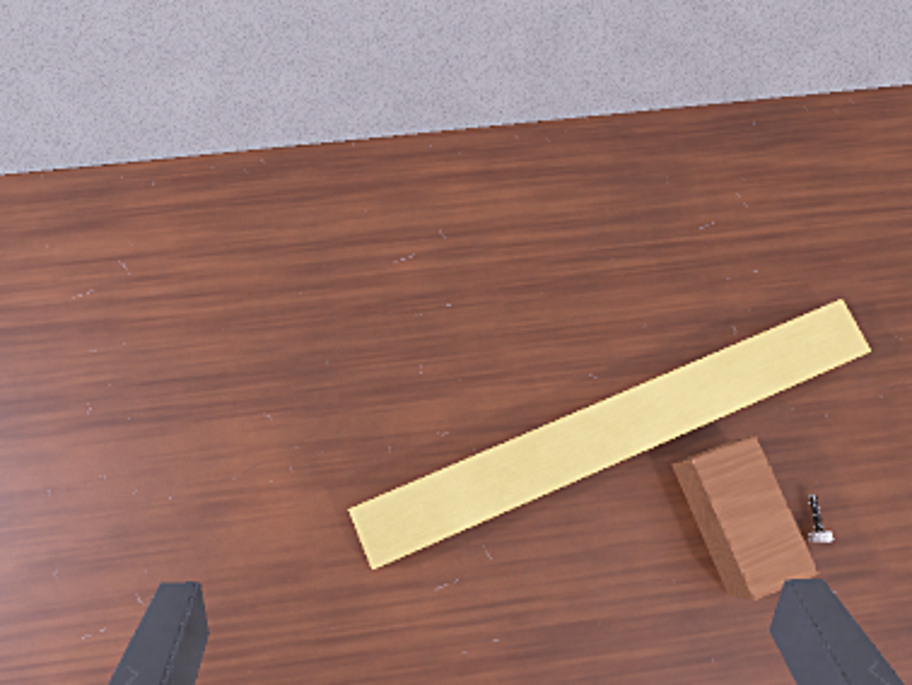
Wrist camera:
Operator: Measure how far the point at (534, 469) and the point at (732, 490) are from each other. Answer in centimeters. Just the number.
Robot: 8.6
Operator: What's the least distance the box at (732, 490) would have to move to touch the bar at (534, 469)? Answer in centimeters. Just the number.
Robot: 1.1
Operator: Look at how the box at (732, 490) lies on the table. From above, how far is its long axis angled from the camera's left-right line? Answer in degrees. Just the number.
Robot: 69
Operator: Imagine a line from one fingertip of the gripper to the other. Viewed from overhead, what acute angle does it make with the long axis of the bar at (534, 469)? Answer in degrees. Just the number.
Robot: 23
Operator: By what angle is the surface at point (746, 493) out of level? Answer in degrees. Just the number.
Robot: 0
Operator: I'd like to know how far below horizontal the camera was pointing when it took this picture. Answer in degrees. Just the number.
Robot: 76
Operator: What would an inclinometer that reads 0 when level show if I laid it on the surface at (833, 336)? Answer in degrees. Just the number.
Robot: 0
